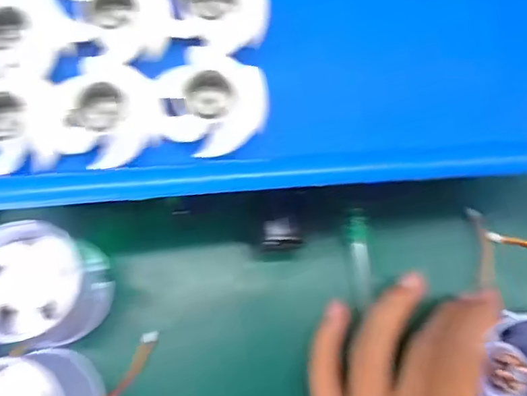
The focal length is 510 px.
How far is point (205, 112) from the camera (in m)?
0.21
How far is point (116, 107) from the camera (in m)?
0.21
